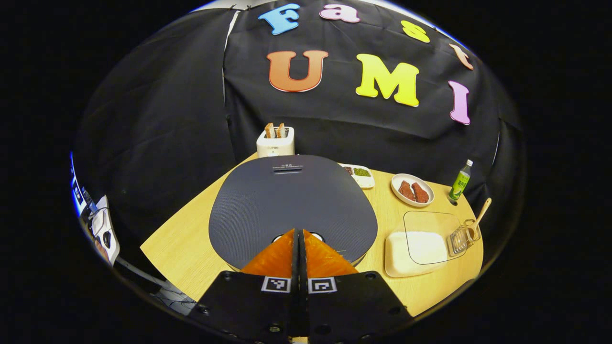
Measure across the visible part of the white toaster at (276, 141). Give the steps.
Real size ≈ 11.8 cm
Opposite edges: (256, 143), (294, 140)
Size in the image = sqrt((294 - 256)^2 + (143 - 140)^2) = 38 px
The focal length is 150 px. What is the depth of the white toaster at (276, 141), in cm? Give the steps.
Depth = focal length * real size / size in the image = 150 * 11.8 / 38 = 46.6 cm
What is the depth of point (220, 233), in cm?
13.2
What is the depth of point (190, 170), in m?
0.662
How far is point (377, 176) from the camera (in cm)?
55.4
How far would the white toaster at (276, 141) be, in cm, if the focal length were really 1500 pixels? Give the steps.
Depth = focal length * real size / size in the image = 1500 * 11.8 / 38 = 465.8 cm
